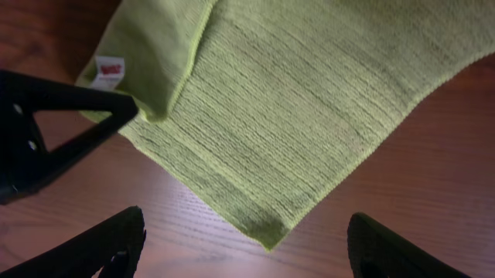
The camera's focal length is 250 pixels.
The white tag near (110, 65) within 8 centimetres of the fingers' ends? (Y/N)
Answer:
N
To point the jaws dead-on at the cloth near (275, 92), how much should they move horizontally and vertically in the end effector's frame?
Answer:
2.4 centimetres right, 2.1 centimetres up
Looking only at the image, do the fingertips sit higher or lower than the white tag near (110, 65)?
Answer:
lower
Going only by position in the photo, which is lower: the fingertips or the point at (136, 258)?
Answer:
the point at (136, 258)
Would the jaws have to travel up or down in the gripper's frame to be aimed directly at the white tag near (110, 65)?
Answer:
up
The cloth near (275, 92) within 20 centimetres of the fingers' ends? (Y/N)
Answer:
Y
